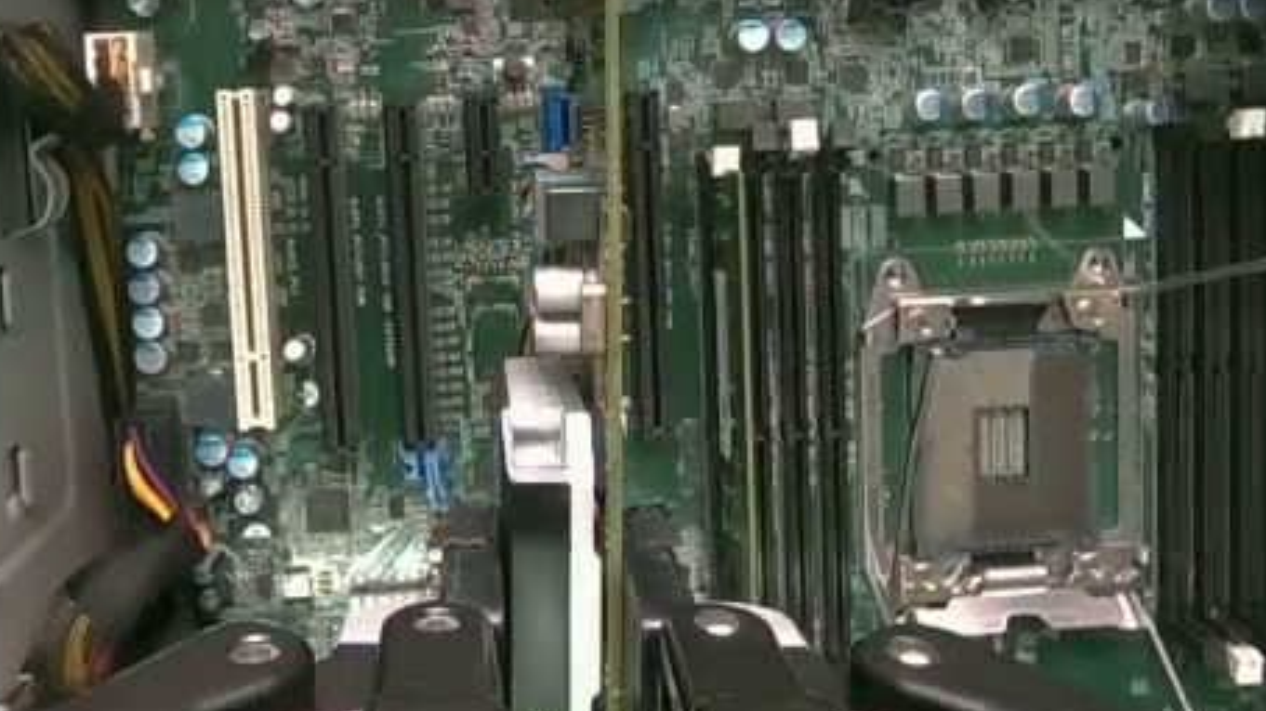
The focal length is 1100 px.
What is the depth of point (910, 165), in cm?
29.2
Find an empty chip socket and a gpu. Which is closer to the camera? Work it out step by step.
Empty chip socket: pixel (1002, 450), depth ≈ 29.6 cm
Gpu: pixel (550, 478), depth ≈ 13.2 cm
Depths: 13.2 < 29.6
Closer: gpu
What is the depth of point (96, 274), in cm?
27.4
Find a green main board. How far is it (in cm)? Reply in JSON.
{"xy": [358, 85], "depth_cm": 28.6}
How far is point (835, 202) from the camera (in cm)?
28.5
